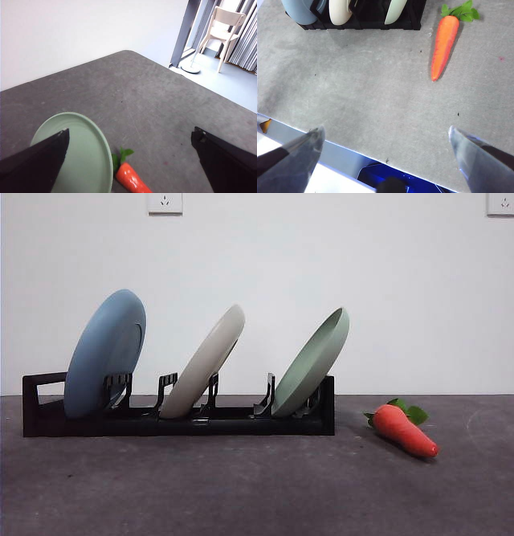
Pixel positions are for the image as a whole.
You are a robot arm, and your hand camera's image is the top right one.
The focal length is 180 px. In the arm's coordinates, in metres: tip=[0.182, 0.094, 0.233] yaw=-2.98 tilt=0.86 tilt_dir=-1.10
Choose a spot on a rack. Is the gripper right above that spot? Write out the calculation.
Rack: pixel (365, 16)
Spot straight below the gripper: (429, 161)
Error right in the image ≈ -0.134 m
Error up in the image ≈ 0.367 m
Image right, in the arm's axes = (cos(yaw), sin(yaw)) = (cos(-2.98), sin(-2.98)) = (-0.987, -0.161)
Image up, in the arm's axes = (-sin(yaw), cos(yaw)) = (0.161, -0.987)
Move = error right · image right + error up · image up = -0.134 · (-0.987, -0.161) + 0.367 · (0.161, -0.987) = (0.191, -0.341) m
Target = tip + move = (0.182, 0.094) + (0.191, -0.341) = (0.373, -0.247) m
Distance to move = √(0.191² + (-0.341)²) = 0.391 m
Lined up (within 0.02 m)? 0.391 ≥ 0.02, so no
